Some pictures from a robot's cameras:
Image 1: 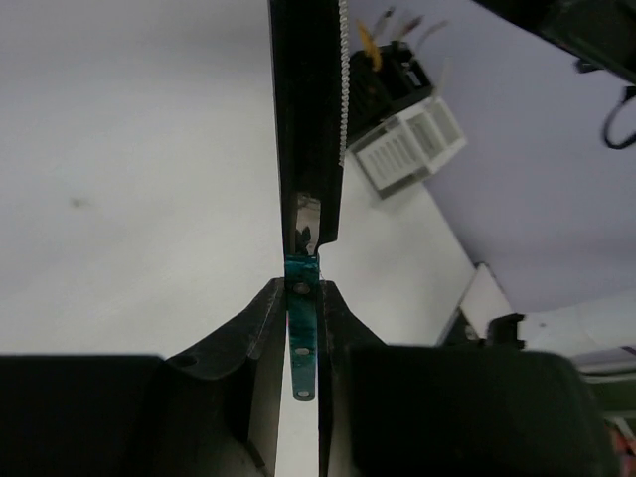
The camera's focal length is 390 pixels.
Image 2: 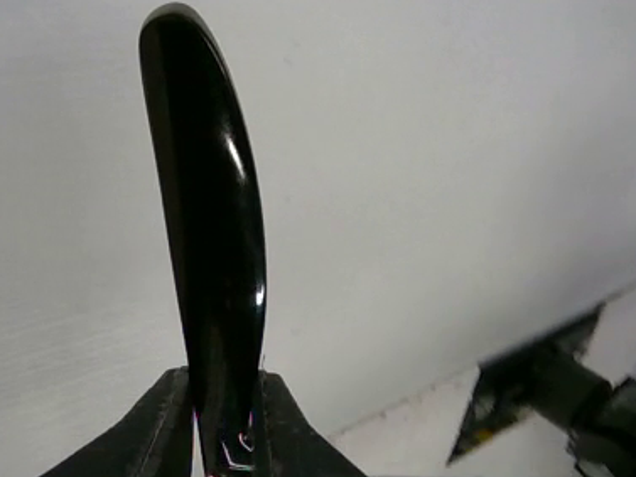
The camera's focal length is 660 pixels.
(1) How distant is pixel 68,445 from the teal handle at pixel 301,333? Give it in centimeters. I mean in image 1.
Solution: It comes to 11.9 cm.
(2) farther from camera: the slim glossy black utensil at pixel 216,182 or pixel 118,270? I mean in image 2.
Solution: Pixel 118,270 is farther.
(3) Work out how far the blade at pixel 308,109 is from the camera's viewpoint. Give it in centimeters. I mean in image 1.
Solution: The camera is 8.8 cm from the blade at pixel 308,109.
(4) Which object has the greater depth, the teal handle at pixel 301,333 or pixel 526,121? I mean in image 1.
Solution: Pixel 526,121, I'd say.
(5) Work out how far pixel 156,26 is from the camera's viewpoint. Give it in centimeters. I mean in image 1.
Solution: It's roughly 51.2 cm from the lens.
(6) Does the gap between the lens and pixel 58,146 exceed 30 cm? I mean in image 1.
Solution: yes
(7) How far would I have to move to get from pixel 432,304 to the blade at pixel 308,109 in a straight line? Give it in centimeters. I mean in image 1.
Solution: Close to 66.4 cm.
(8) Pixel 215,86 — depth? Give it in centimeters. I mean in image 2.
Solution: Depth: 11.2 cm.
